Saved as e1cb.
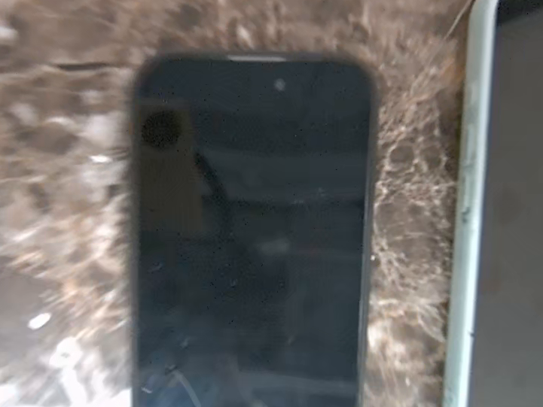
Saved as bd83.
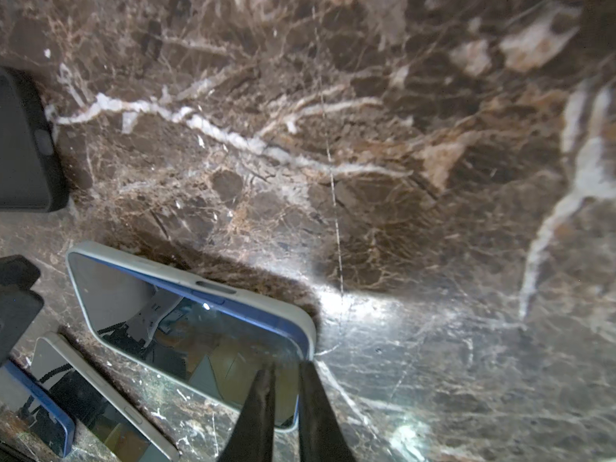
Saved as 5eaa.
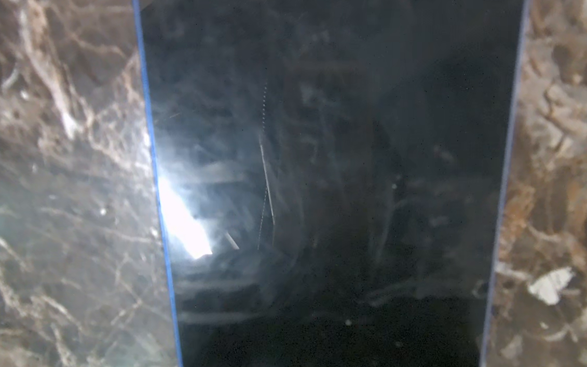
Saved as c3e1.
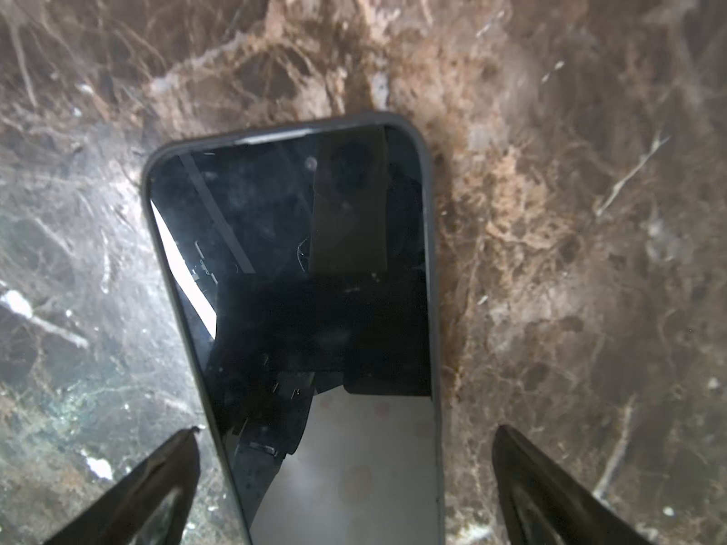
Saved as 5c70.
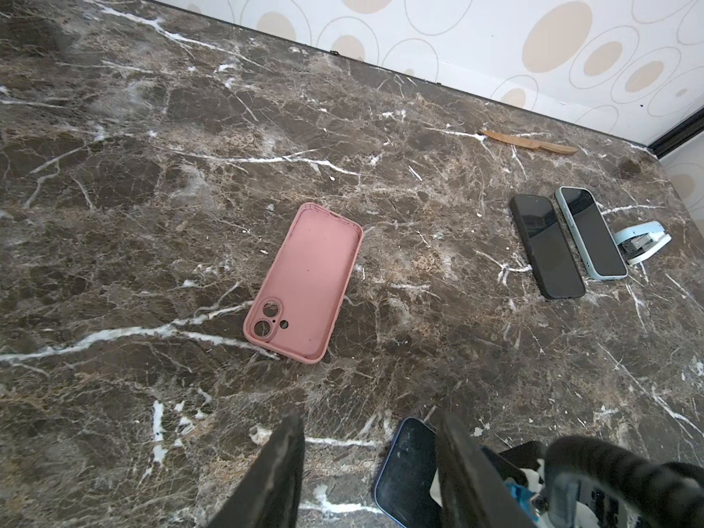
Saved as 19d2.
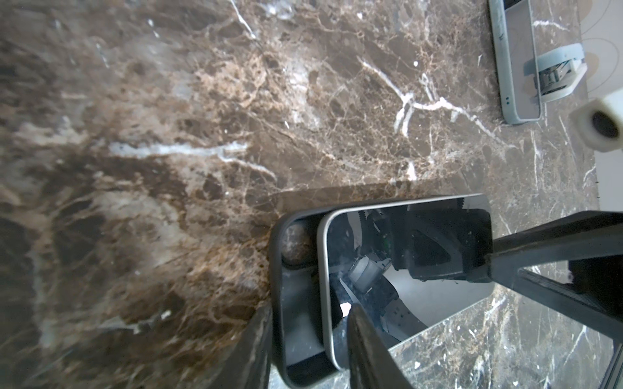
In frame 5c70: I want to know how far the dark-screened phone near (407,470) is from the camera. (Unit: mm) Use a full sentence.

From the look of it, the dark-screened phone near (407,470) is 251 mm from the camera.

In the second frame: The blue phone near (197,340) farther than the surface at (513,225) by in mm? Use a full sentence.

The difference in camera distance, the blue phone near (197,340) minus the surface at (513,225), is 43 mm.

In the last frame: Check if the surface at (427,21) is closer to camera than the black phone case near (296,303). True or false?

False

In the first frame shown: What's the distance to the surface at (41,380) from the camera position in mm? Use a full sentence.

The z-distance from the camera to the surface at (41,380) is 153 mm.

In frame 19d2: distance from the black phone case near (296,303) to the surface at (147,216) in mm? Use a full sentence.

In the real scene, the black phone case near (296,303) and the surface at (147,216) are separated by 70 mm, point to point.

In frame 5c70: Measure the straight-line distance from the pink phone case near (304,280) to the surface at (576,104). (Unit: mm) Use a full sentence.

Taking depth into account, the pink phone case near (304,280) and the surface at (576,104) are 663 mm apart.

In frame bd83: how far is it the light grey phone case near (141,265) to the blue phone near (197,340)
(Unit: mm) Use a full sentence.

From the light grey phone case near (141,265) to the blue phone near (197,340) it is 48 mm.

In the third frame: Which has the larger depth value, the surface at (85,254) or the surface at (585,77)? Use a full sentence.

Seen from the camera, of the surface at (85,254) and the surface at (585,77) the further one is the surface at (85,254).

